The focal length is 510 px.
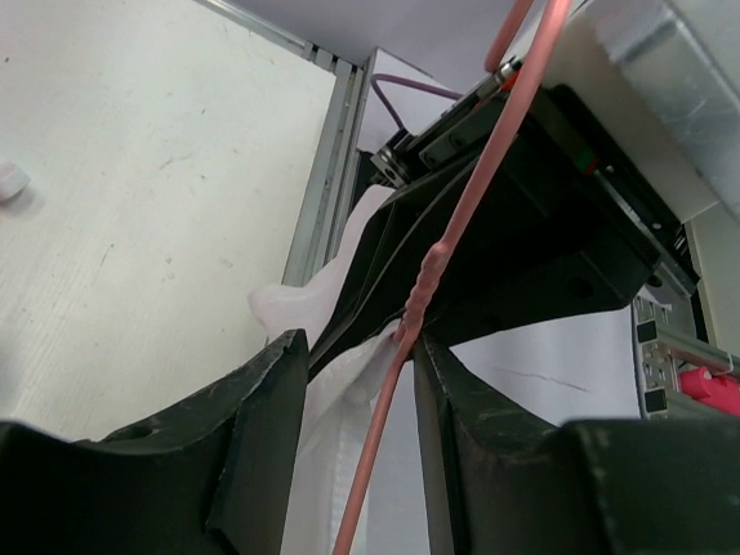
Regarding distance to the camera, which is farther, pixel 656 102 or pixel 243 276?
pixel 243 276

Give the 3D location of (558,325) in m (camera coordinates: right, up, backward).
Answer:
(0.260, -0.066, -0.691)

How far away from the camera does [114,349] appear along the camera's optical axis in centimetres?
41.6

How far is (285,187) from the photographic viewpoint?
0.559m

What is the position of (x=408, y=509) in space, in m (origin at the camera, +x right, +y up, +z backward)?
(0.037, -0.223, -0.481)

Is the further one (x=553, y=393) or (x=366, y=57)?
(x=366, y=57)

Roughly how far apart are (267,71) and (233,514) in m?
0.613

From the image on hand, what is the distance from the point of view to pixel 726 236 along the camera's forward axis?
225.3cm

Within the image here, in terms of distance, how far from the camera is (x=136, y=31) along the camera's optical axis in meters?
0.544

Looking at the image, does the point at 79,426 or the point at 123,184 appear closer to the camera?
the point at 79,426

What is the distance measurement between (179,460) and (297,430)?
7.8 centimetres

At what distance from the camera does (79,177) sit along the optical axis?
457 millimetres

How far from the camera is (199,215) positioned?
498mm

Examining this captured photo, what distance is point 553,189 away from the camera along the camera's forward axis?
12.0cm

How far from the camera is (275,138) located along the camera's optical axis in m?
0.578

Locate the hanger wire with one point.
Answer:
(484,177)

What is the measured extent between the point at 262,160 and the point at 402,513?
0.392 meters

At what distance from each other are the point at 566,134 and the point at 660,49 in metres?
0.051
